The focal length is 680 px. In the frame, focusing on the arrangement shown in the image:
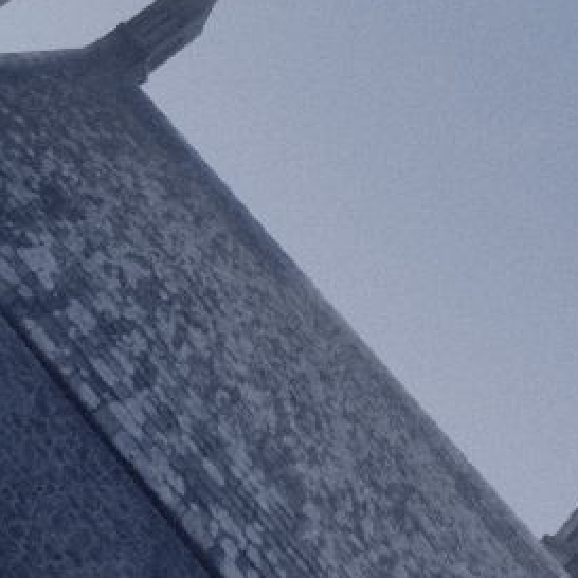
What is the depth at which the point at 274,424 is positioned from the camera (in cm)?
1500

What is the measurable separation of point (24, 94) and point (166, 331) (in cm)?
651

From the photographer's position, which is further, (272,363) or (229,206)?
(229,206)

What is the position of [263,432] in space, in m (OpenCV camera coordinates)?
(-0.65, 2.78, 14.60)

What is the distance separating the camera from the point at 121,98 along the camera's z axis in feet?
58.2

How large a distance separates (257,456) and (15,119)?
8718mm

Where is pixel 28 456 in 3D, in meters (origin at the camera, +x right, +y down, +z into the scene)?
(-4.39, 2.72, 11.42)

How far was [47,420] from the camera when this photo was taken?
11.5 m

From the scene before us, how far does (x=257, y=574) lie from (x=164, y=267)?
20.2ft

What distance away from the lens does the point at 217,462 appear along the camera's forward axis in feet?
43.3

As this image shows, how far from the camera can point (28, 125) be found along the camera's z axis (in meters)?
14.2

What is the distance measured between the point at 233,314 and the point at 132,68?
7601mm

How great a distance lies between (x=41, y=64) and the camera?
15641 mm

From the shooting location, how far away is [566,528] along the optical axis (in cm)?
2211

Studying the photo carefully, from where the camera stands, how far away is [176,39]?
61.9 feet

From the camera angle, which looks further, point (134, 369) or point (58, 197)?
point (58, 197)

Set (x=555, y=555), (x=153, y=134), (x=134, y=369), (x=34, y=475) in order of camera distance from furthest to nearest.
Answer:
(x=555, y=555), (x=153, y=134), (x=134, y=369), (x=34, y=475)

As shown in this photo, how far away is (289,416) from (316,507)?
1.86 meters

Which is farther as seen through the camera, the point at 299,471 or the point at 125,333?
the point at 299,471

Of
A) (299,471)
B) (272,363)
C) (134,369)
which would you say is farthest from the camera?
(272,363)

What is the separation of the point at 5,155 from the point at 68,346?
4.41 metres

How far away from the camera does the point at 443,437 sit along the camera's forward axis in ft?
66.4

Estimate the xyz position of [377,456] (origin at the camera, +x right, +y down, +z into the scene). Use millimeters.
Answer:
(1888, 3708, 17394)
